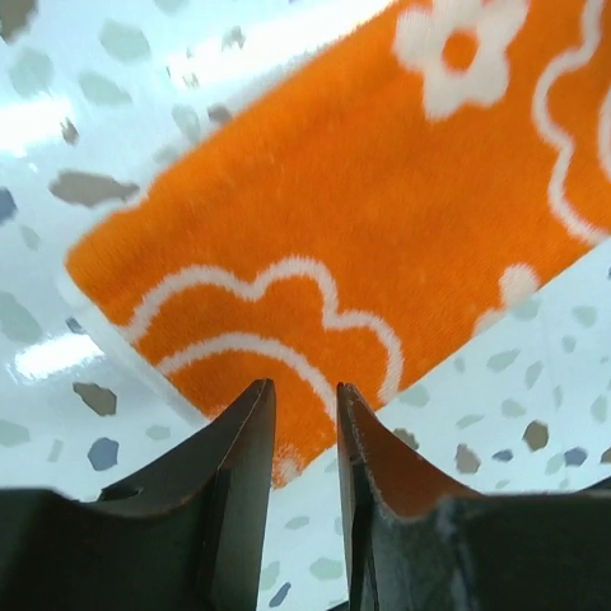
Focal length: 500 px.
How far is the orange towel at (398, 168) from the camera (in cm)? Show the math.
True size ≈ 12.2 cm
Edges: (316, 58), (503, 307)
Size in pixels = √((503 − 316)² + (307 − 58)²) = 311 px
Distance = focal length × true size / size in pixels = 500 × 12.2 / 311 = 19.6 cm
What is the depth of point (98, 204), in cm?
17.8
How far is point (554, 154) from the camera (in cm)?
19.7
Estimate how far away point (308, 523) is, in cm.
24.2
